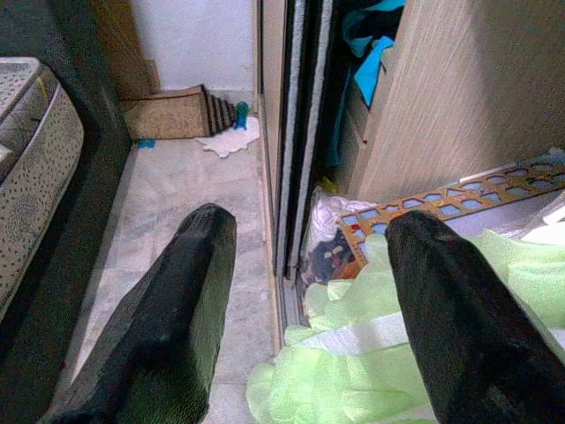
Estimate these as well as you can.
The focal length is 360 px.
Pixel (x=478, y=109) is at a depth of 56.1cm.
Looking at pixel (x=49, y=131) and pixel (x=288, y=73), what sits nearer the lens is pixel (x=288, y=73).
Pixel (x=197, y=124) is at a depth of 132.7cm.
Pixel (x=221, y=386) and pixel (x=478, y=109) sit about 73.3cm from each other.
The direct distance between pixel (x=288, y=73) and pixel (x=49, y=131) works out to 62.8cm.
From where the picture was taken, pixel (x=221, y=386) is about 78.8cm away.
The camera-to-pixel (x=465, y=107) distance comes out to 55.7cm.
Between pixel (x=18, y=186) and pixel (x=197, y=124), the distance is 70.2cm.
